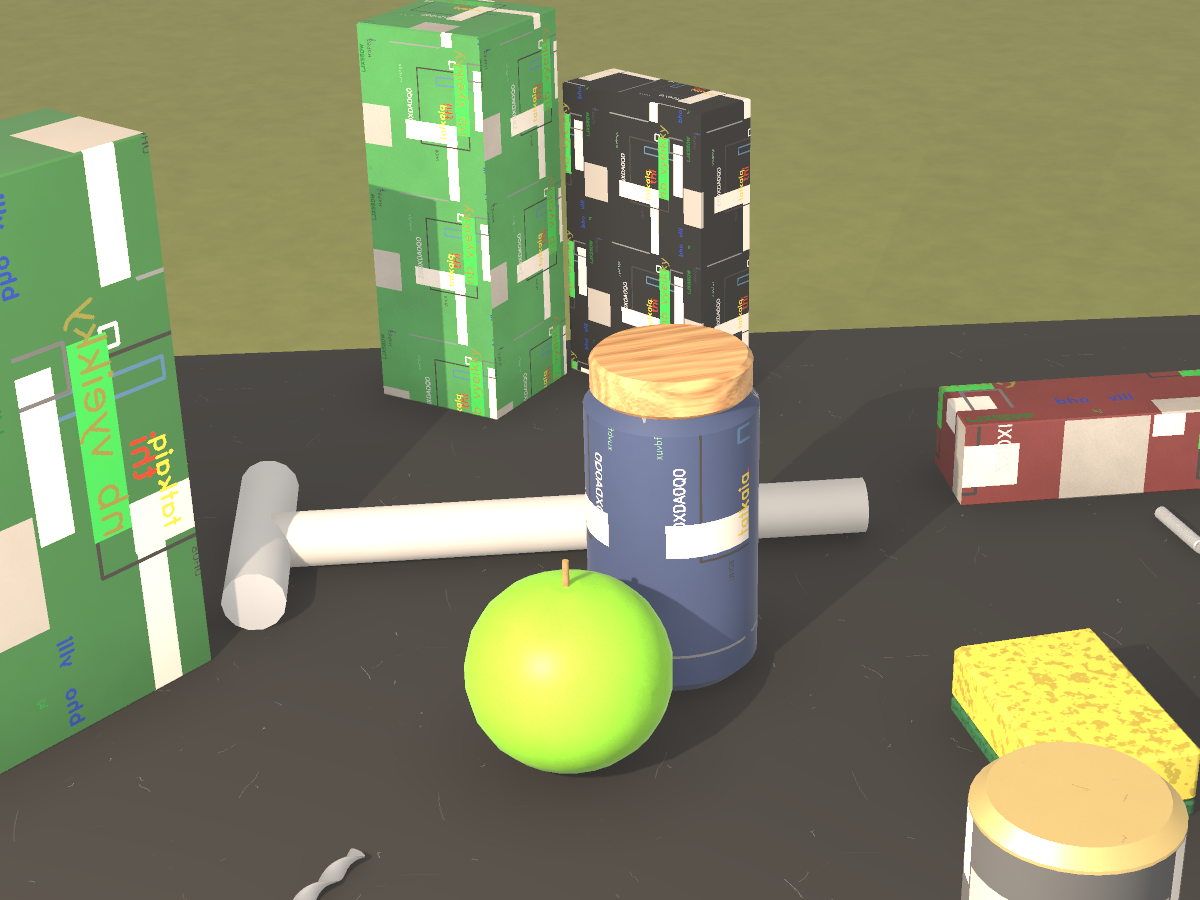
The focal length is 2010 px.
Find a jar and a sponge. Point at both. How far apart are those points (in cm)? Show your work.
Jar: at (678, 487), depth ≈ 74.7 cm
Sponge: at (1067, 703), depth ≈ 72.5 cm
Offset in the image plane ≈ 16.0 cm
Depth offset = 74.7 - 72.5 = 2.2 cm
Total distance = sqrt(offset in the image plane^2 + depth offset^2) = sqrt(16.0^2 + 2.2^2) = 16.2 cm
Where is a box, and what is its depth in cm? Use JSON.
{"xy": [655, 207], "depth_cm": 100.5}
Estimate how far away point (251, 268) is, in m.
3.14
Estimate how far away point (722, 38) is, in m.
4.42
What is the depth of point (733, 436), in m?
0.75
